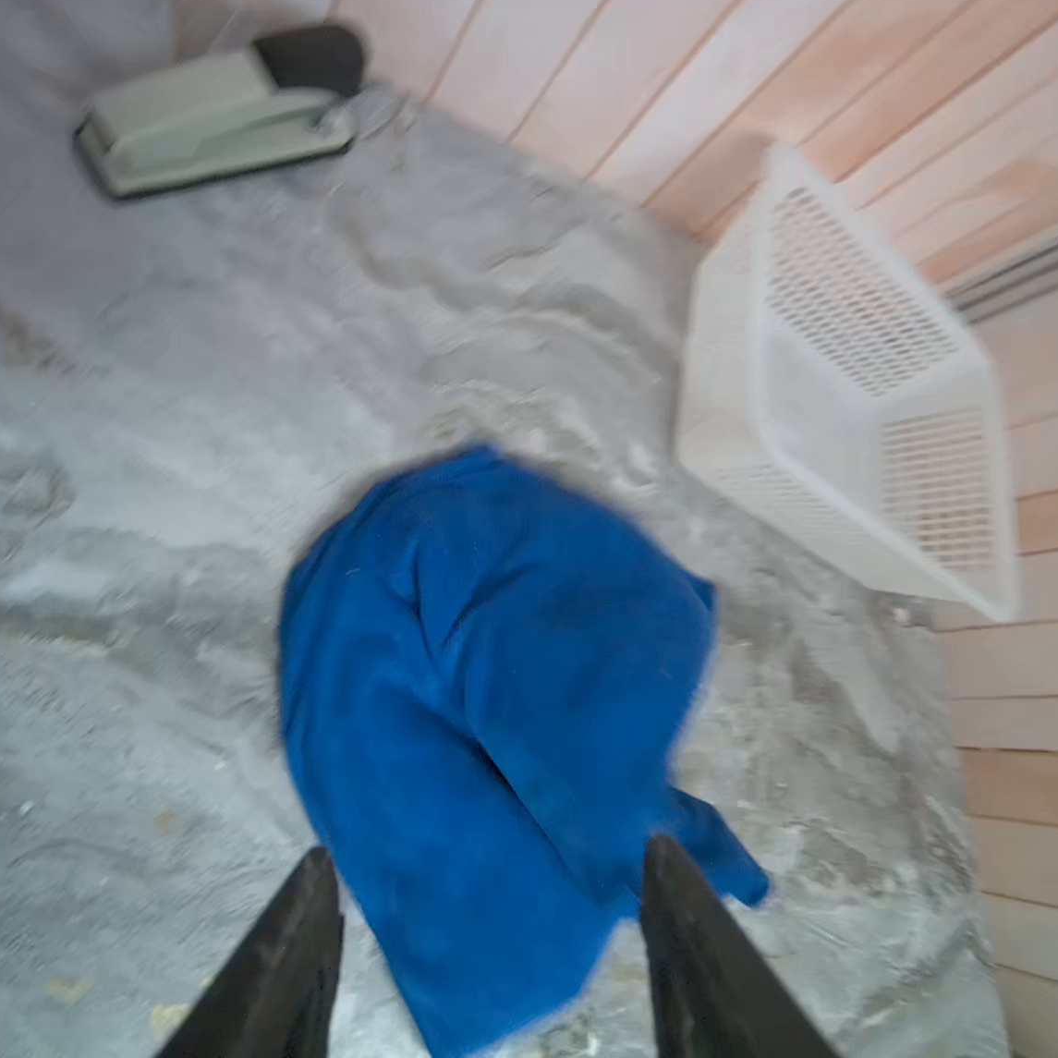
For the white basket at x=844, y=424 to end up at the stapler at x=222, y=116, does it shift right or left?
left
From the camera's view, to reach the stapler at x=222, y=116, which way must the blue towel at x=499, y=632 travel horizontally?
left
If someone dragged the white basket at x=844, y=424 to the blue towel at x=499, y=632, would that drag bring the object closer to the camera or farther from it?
closer
